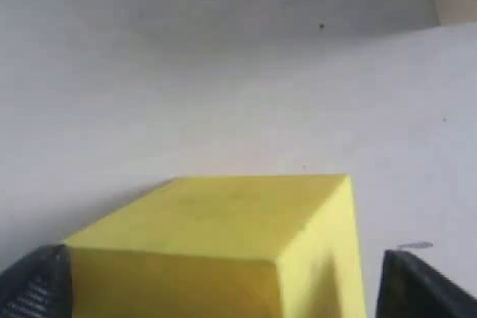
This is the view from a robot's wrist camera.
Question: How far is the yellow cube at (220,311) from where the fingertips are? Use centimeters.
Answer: 2.0 centimeters.

